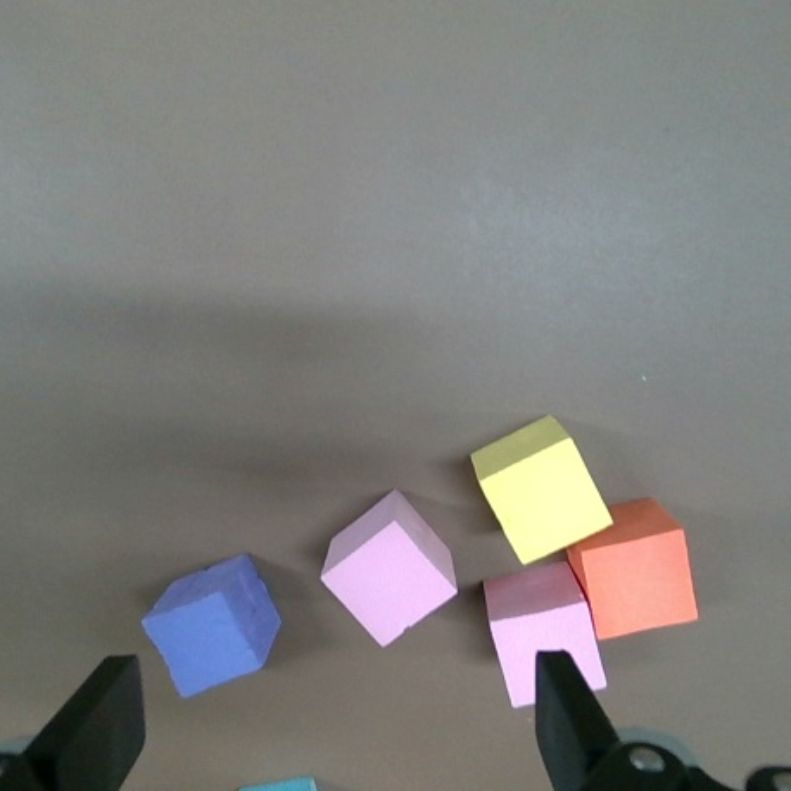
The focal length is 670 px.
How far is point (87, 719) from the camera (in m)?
0.121
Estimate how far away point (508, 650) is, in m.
0.406
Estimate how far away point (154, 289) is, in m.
0.434
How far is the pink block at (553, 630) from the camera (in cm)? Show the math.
Real size ~ 5.9 cm
Opposite edges: (495, 644), (591, 622)
Size in the image = sqrt((591 - 495)**2 + (644 - 622)**2) = 98 px
Distance = focal length * real size / size in the image = 670 * 5.9 / 98 = 40.3 cm
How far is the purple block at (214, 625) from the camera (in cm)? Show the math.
Real size ~ 7.9 cm
Opposite edges: (159, 651), (270, 600)
Size in the image = sqrt((270 - 159)**2 + (651 - 600)**2) = 122 px
Distance = focal length * real size / size in the image = 670 * 7.9 / 122 = 43.4 cm
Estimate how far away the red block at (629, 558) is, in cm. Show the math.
Real size ~ 7.9 cm
Opposite edges: (618, 504), (644, 629)
Size in the image = sqrt((644 - 618)**2 + (629 - 504)**2) = 128 px
Distance = focal length * real size / size in the image = 670 * 7.9 / 128 = 41.4 cm
